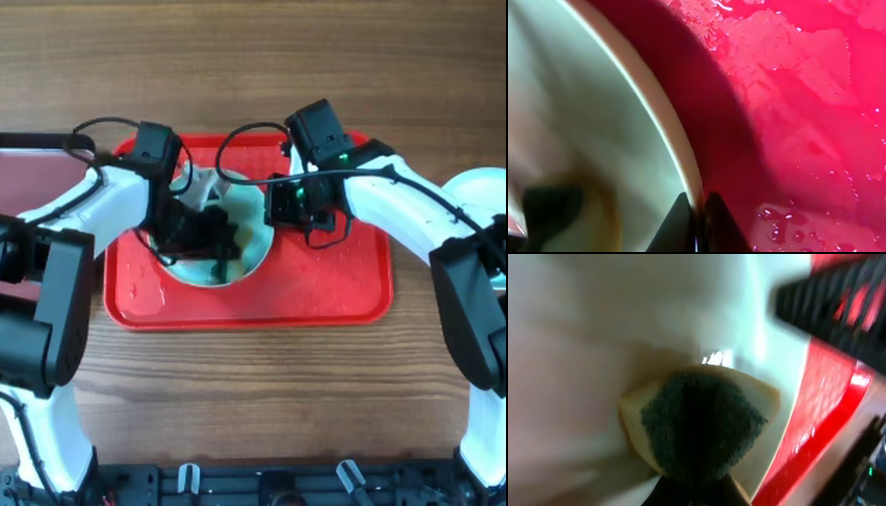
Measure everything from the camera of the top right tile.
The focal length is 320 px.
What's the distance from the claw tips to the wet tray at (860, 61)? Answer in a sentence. It's 60 mm.
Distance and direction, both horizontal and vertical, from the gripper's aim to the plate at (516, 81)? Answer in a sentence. That's 73 mm left and 21 mm up.
